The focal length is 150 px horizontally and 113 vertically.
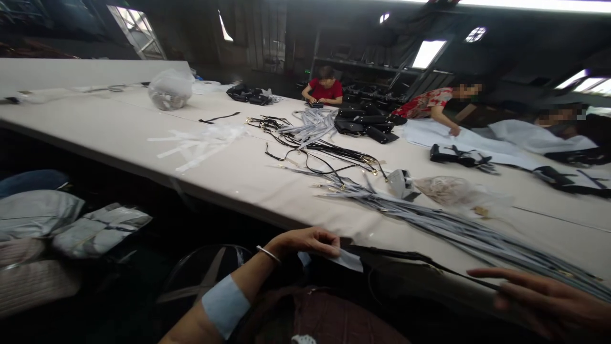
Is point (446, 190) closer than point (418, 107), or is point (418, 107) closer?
point (446, 190)

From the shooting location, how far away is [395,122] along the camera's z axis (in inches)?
59.27

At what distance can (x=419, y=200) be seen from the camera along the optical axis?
72.4cm

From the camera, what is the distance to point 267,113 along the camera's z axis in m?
1.40

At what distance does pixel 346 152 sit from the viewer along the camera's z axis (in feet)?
3.25

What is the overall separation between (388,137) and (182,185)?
4.624ft

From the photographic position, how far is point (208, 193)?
2.235 ft

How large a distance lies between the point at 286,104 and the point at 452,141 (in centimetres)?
176.3

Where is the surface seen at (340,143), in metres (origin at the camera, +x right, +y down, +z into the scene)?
(0.301, -0.233, 1.120)

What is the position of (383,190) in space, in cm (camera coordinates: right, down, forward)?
(41.5, 16.1, 73.8)

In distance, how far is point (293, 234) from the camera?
31.9 cm

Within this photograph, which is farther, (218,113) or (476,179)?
(218,113)

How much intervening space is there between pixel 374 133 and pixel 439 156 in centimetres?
48.9

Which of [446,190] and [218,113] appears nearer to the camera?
[446,190]

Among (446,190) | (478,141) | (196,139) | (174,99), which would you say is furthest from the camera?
(478,141)

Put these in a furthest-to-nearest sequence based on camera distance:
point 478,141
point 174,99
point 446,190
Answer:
point 478,141 > point 174,99 > point 446,190

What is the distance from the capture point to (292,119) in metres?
1.34

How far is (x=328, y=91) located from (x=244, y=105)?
3.520 feet

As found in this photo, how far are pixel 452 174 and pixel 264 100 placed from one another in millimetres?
1852

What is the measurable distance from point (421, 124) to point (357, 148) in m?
1.20

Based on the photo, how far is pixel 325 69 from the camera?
157.8 centimetres

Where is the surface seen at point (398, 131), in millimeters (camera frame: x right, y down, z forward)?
(1001, -477, 1514)

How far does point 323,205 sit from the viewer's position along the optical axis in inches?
25.23
